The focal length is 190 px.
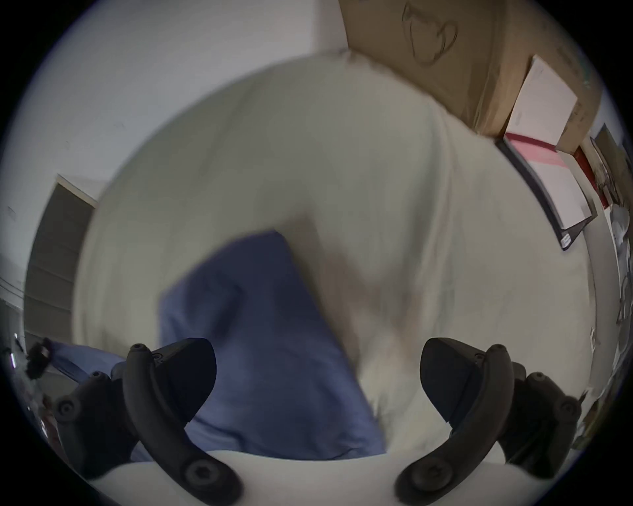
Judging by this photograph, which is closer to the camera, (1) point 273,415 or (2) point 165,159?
(1) point 273,415

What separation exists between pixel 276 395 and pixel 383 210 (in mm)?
156

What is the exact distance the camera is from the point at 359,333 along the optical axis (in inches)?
4.22

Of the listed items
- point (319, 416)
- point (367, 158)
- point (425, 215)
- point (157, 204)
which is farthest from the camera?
point (157, 204)

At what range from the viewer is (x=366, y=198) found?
0.454ft

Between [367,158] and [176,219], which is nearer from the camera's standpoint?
[367,158]

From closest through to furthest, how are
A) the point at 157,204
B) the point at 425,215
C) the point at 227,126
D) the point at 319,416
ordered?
the point at 319,416 → the point at 425,215 → the point at 157,204 → the point at 227,126

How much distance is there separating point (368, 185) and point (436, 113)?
173 mm

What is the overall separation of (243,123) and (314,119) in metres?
0.11

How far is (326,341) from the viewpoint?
4.22 inches

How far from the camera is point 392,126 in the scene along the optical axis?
0.17m

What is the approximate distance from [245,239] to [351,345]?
0.367 ft

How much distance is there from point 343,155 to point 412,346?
16.5cm

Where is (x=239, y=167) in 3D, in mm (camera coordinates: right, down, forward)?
(-84, -94, 181)

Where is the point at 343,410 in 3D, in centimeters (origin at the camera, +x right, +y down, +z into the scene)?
(1.7, 10.2, 9.3)

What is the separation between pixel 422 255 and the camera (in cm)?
11.6

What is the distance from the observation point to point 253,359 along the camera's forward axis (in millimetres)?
116

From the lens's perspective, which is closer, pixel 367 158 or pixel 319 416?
pixel 319 416

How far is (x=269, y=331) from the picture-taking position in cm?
11.9

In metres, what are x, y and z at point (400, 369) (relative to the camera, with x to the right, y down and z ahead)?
(0.052, 0.072, 0.094)

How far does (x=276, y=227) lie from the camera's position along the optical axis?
0.472ft

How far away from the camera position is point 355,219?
0.439ft

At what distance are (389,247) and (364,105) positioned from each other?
7.76 inches
